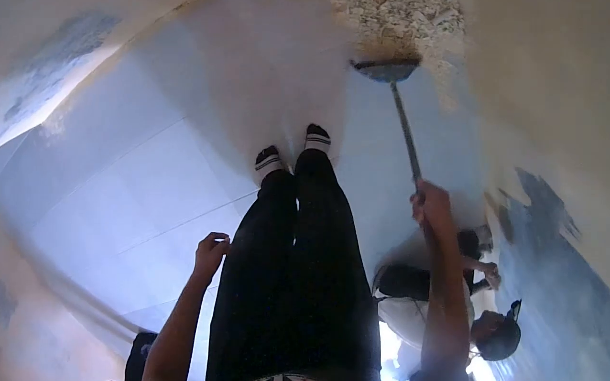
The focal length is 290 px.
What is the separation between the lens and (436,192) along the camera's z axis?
50.6 centimetres

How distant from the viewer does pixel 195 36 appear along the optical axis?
0.935 meters

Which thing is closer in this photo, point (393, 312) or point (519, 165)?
point (519, 165)

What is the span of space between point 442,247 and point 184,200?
3.661 feet

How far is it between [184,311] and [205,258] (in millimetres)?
137

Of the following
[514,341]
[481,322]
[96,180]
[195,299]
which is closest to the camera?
[195,299]

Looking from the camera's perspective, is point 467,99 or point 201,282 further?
point 467,99

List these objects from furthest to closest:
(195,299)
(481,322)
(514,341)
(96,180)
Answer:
(96,180)
(481,322)
(514,341)
(195,299)

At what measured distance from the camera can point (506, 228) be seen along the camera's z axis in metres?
1.186

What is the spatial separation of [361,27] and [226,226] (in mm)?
987

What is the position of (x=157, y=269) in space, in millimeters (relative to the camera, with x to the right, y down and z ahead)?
(-795, 425, 1396)

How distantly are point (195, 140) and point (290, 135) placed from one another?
0.396 meters

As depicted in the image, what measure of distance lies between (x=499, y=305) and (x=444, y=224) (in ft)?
5.365

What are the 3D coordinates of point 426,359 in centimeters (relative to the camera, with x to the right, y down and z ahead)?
(20.2, 28.4, 40.2)

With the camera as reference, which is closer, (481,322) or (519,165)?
(519,165)

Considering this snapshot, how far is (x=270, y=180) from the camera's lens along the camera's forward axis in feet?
3.846

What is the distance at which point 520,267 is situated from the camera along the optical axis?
1.112 meters

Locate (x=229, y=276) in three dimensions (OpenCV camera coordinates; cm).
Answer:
(-19.8, 22.8, 73.2)

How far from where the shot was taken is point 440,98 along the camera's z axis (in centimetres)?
114.0

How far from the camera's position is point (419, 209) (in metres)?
0.497

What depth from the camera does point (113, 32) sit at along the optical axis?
0.706 meters

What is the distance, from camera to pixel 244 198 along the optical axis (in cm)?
123.1

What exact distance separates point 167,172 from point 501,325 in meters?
1.671
